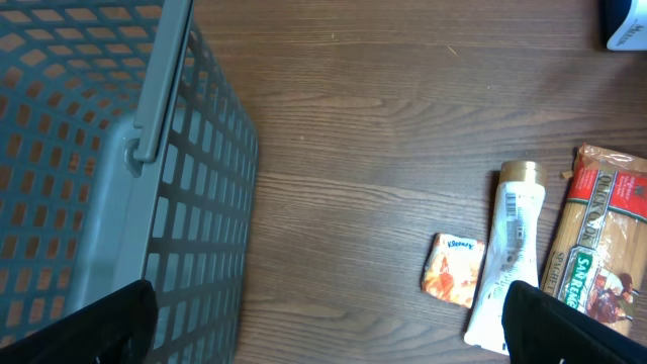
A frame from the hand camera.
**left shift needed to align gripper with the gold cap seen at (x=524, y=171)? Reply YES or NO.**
NO.

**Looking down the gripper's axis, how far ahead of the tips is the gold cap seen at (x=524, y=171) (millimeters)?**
Roughly 260 millimeters.

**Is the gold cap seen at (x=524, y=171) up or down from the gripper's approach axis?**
Down.

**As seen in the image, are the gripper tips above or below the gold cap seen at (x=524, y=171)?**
Below.

